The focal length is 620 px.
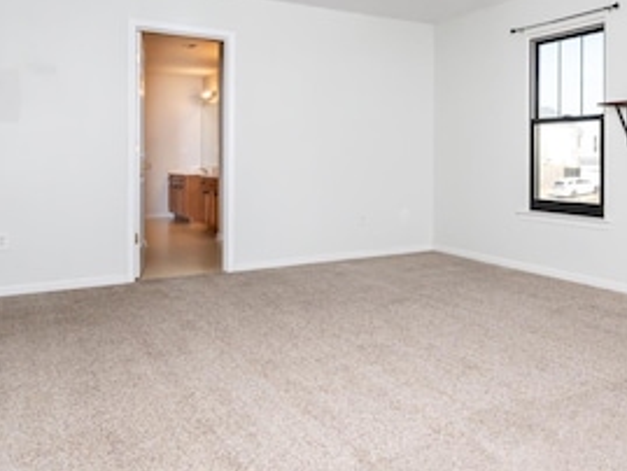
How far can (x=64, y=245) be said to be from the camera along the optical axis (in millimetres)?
5697

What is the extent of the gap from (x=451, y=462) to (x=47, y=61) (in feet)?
15.3

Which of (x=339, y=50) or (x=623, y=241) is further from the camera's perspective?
(x=339, y=50)

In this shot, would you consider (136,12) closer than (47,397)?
No

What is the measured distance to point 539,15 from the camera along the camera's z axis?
516 centimetres

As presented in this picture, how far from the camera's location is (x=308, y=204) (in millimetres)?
6434

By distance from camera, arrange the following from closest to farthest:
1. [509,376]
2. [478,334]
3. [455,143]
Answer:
[509,376], [478,334], [455,143]

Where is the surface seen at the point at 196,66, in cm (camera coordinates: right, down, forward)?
(-168, -264, 998)

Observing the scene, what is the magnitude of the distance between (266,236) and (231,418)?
11.6ft

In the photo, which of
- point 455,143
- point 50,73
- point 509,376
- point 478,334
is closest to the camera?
point 509,376

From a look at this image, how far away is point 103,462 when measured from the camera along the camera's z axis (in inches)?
99.9

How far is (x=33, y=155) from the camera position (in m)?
5.53

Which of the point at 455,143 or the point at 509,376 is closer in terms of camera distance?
the point at 509,376

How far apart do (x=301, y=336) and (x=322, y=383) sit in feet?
2.72

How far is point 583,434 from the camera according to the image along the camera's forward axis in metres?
2.33

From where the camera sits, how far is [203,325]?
171 inches

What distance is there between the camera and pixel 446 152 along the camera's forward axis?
6.69 m

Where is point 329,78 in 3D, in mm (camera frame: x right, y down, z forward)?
(198, -1624, 6359)

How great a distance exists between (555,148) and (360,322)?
2.56 metres

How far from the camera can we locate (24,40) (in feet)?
17.7

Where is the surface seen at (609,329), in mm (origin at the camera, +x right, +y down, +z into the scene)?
(1829, 597, 3624)

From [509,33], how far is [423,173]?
75.9 inches

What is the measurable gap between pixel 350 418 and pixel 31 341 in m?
2.28
